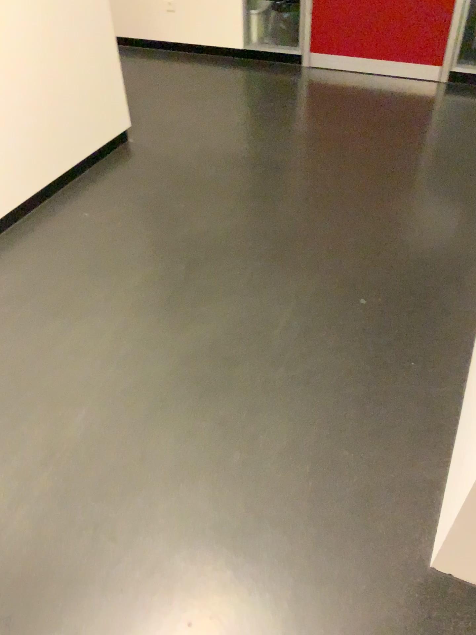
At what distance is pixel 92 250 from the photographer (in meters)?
2.34

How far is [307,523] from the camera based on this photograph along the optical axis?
54.6 inches

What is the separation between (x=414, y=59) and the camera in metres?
3.62

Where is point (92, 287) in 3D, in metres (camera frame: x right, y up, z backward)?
(-0.59, 0.09, -2.15)

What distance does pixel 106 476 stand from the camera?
1.51 metres

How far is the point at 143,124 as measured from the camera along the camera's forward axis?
333 cm

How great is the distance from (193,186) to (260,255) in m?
0.70

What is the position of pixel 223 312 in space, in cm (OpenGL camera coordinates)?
(-5, -1, -201)

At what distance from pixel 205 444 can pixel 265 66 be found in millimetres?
3341

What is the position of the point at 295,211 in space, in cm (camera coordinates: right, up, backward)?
(28, 48, -253)

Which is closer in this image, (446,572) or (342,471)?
(446,572)

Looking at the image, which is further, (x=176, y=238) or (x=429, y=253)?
(x=176, y=238)

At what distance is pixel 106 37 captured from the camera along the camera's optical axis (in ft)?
8.91

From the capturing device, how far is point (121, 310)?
2.05 metres

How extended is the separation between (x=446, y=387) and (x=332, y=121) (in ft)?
6.87

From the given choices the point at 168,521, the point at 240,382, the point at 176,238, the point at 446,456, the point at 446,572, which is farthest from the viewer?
the point at 176,238

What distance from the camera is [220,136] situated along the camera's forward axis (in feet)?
10.4

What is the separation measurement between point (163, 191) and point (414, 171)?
1.31 metres

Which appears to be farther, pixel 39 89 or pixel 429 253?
pixel 39 89

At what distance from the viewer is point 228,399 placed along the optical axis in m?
1.71

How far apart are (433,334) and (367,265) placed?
0.44 metres

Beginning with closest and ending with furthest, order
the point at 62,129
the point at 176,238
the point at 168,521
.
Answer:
the point at 168,521, the point at 176,238, the point at 62,129

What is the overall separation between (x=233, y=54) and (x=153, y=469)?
3.67 m
